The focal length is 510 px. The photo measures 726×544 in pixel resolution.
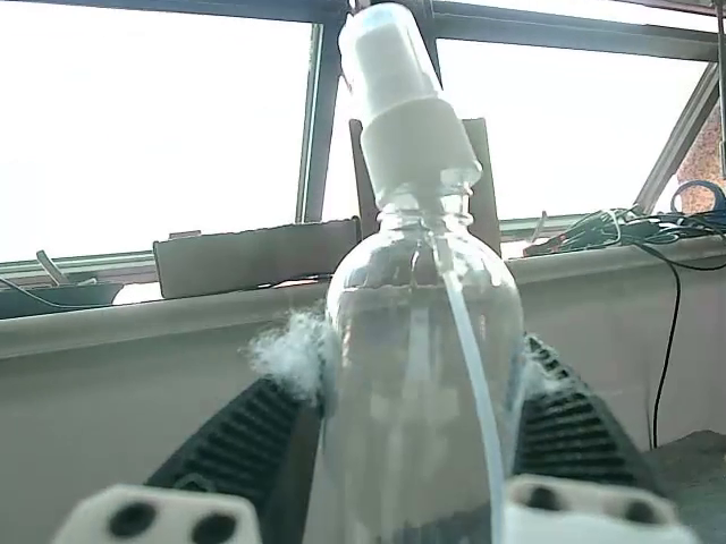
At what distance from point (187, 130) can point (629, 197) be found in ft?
3.13

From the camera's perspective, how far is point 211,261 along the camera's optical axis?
44.7 cm

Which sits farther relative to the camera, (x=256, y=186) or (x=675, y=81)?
(x=675, y=81)

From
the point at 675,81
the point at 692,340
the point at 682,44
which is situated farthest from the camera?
the point at 675,81

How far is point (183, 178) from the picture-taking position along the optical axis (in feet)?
2.68

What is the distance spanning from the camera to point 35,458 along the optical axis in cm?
40.7

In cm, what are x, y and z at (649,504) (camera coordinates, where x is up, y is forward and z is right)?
(-3.4, 7.4, 4.1)

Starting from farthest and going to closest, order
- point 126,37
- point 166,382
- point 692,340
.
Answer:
point 126,37 → point 692,340 → point 166,382

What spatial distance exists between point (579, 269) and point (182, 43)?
2.164ft

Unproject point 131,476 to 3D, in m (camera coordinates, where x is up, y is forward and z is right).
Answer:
(-0.173, 0.431, -0.194)

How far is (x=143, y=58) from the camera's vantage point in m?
0.77

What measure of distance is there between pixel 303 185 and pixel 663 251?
570 mm

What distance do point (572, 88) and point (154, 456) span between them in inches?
39.58

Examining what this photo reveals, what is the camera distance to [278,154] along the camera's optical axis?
2.867ft

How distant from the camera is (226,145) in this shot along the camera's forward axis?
0.84 metres

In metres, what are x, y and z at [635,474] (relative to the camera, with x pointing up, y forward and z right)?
(-0.032, 0.081, 0.043)

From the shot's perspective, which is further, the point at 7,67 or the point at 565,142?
the point at 565,142

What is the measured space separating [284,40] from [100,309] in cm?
60.3

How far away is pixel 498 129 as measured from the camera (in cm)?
100.9

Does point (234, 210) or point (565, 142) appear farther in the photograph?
point (565, 142)

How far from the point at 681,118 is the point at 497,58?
0.50 meters

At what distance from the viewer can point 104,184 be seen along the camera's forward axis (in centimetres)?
77.7

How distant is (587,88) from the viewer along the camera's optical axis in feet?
3.47
